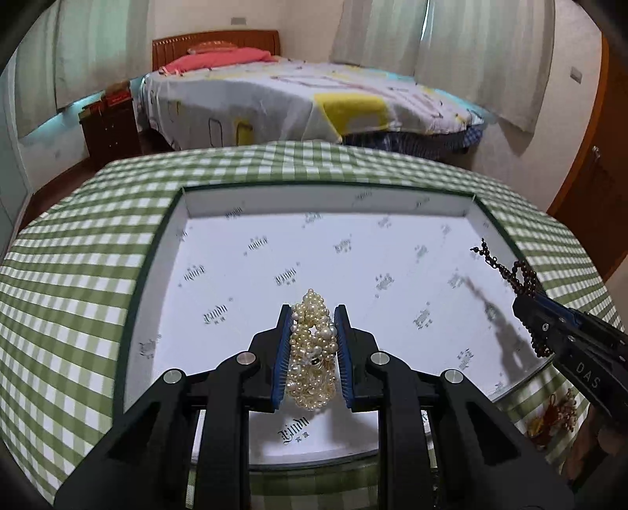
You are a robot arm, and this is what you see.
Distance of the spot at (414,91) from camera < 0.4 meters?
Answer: no
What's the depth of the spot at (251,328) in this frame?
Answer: 14.9 centimeters
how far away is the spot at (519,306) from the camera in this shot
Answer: 13.2 centimeters
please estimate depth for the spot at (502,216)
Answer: 28.8 centimeters
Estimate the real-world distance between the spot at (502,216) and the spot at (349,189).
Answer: 26.5 centimeters
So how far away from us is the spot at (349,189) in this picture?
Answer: 22.5 centimeters
